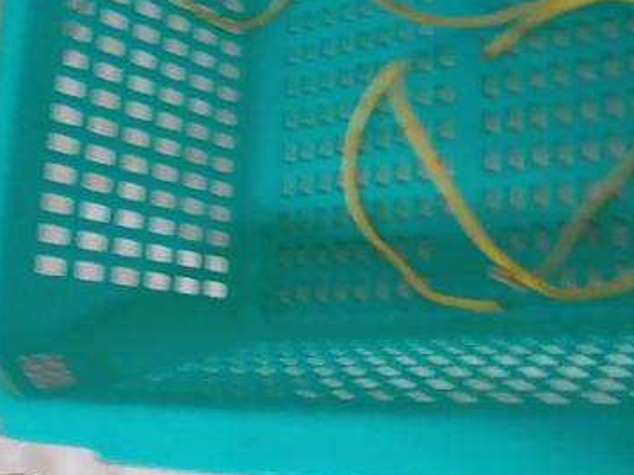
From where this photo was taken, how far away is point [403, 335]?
25.8 centimetres, roughly.
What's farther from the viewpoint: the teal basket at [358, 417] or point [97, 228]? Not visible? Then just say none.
Farther: point [97, 228]
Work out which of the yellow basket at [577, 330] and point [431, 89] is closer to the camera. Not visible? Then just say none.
none
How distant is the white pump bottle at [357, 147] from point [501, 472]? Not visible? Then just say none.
none
